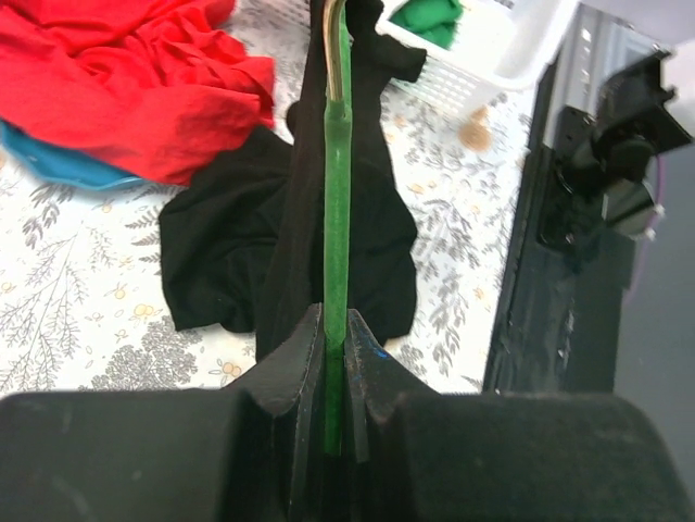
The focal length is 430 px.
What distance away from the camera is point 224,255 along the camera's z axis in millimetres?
388

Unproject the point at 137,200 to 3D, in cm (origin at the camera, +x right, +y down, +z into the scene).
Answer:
(-19.8, -6.3, 41.6)

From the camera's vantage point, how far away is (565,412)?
0.108 ft

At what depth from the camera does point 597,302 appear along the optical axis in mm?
453

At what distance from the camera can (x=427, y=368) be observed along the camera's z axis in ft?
1.32

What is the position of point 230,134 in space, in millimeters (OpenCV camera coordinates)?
(-106, -127, 415)

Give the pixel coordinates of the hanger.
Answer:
(339,218)

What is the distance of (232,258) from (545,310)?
1.052ft

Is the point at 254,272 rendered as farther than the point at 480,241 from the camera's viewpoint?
No

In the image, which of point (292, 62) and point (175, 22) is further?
point (292, 62)

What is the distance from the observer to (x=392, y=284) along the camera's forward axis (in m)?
0.39

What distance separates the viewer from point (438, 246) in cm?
44.7

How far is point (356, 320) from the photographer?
0.412ft

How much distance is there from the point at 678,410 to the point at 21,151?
688mm

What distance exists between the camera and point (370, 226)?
395mm

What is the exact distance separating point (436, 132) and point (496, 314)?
8.64 inches

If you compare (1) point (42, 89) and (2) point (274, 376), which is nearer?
(2) point (274, 376)

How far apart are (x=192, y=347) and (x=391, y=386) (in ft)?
1.10
